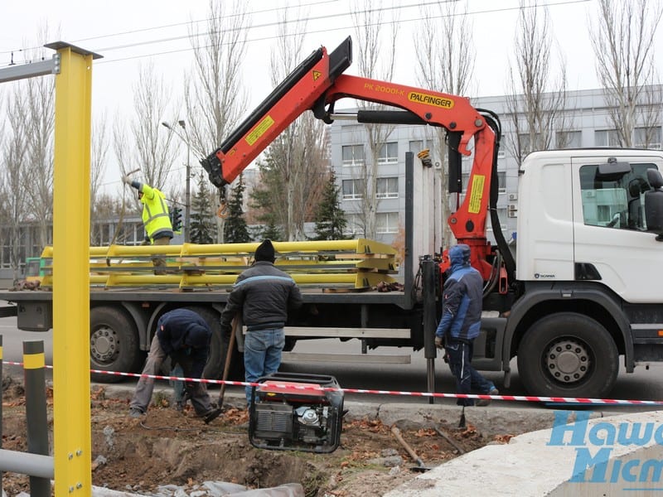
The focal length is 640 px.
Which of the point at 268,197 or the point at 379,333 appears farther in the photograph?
the point at 268,197

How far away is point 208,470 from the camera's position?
5.33m

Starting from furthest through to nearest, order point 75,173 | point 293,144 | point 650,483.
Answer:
point 293,144
point 650,483
point 75,173

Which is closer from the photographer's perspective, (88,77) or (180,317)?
(88,77)

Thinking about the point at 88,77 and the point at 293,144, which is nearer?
the point at 88,77

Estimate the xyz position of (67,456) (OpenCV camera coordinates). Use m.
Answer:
(-1.05, 0.83, 2.57)

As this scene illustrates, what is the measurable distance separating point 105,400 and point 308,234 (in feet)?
123

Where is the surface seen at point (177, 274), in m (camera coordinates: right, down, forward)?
(-2.03, 0.34, 8.50)

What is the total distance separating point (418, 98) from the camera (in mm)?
7823

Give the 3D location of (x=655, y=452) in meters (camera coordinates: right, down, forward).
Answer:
(2.09, 1.32, 4.13)

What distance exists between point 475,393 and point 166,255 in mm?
4278

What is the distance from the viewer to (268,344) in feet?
21.4

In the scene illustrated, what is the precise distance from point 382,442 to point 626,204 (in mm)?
3620

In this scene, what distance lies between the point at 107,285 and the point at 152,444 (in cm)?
363

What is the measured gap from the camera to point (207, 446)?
5526mm

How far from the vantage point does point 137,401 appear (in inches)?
259

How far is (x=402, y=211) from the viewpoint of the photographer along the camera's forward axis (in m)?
44.4

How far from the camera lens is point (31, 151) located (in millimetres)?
32448

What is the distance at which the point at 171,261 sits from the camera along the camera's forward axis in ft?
27.7

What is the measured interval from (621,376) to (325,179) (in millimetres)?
31401

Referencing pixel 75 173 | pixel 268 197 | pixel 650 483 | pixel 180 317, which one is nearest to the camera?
pixel 75 173

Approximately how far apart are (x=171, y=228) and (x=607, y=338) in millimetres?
6176

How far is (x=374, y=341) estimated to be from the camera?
7947mm
